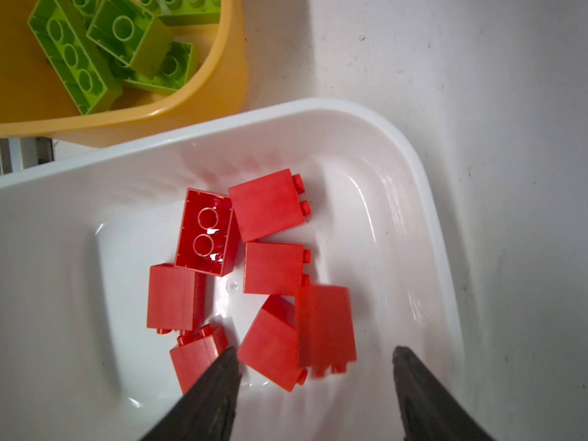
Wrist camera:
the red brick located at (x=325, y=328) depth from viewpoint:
144 mm.
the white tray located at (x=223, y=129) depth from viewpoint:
127 mm.
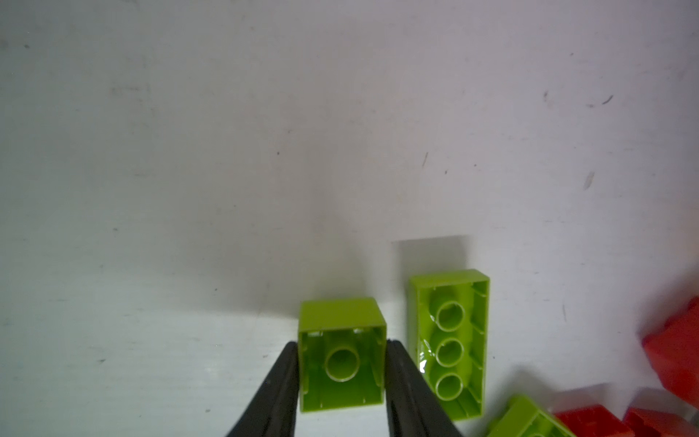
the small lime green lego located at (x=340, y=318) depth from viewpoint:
97 mm.
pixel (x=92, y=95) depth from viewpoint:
88 mm.
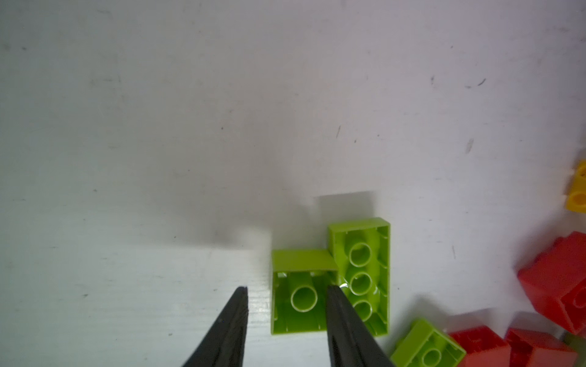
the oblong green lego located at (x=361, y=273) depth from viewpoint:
112 mm.
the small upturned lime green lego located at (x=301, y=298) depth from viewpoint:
103 mm.
